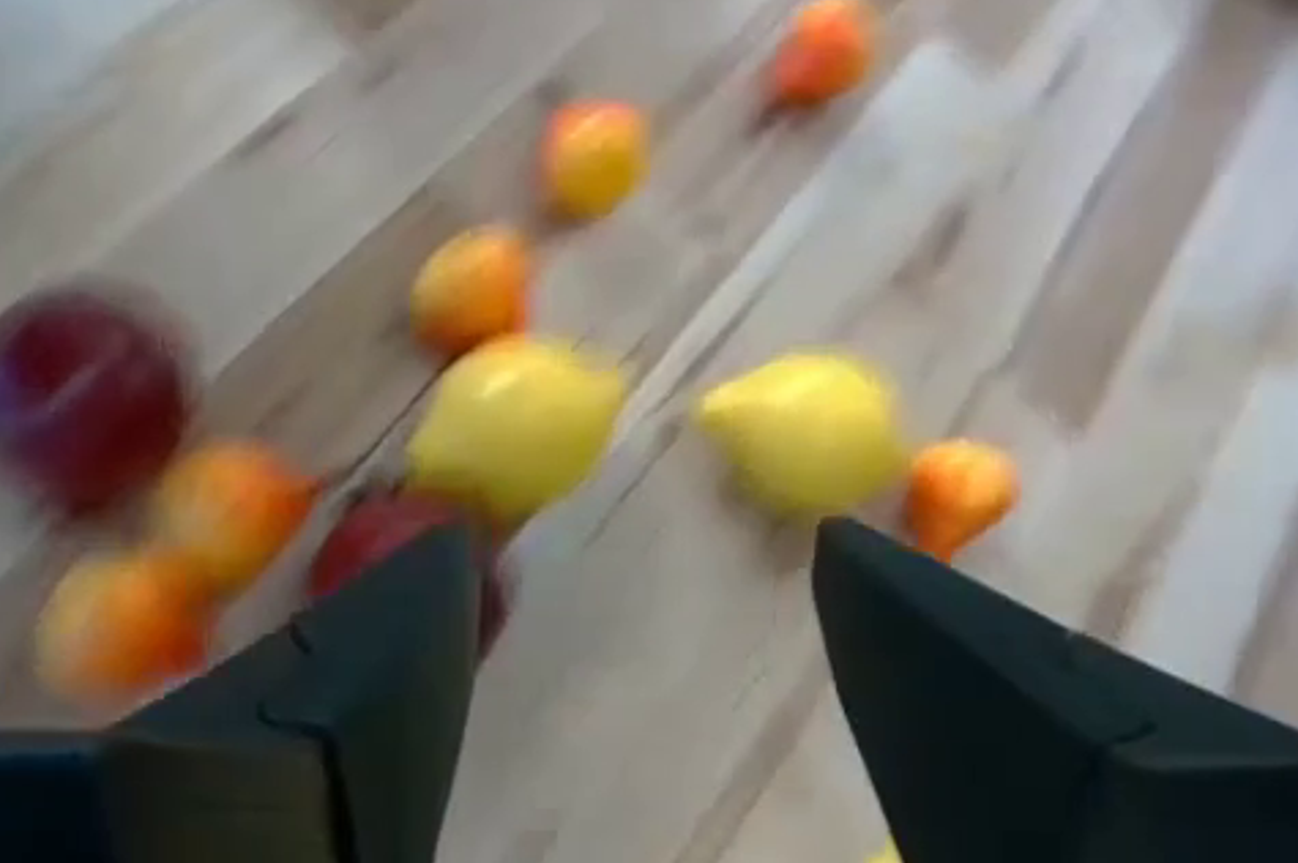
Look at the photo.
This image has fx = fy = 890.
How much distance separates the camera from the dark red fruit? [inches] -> 7.2 inches
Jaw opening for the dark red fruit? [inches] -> 1.7 inches
